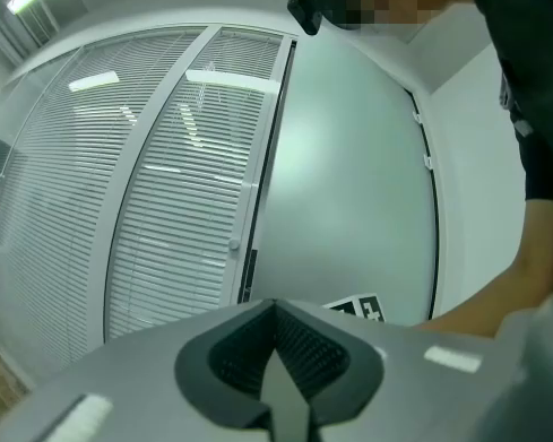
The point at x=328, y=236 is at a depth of 528 millimeters.
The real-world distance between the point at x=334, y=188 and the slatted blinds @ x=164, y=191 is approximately 546 millimeters.
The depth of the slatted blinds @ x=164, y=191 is 466 millimeters.
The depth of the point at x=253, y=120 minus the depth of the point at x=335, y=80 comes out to -99 millimeters.
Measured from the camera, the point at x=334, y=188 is 554 millimeters away.
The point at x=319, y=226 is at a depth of 528 millimeters.
